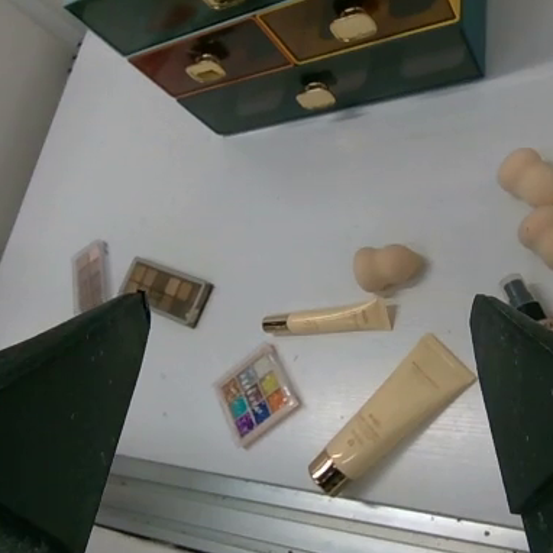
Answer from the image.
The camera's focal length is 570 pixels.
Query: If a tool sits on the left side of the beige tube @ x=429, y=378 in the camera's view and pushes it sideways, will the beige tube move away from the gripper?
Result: Yes
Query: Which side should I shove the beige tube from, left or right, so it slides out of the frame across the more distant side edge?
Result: Right
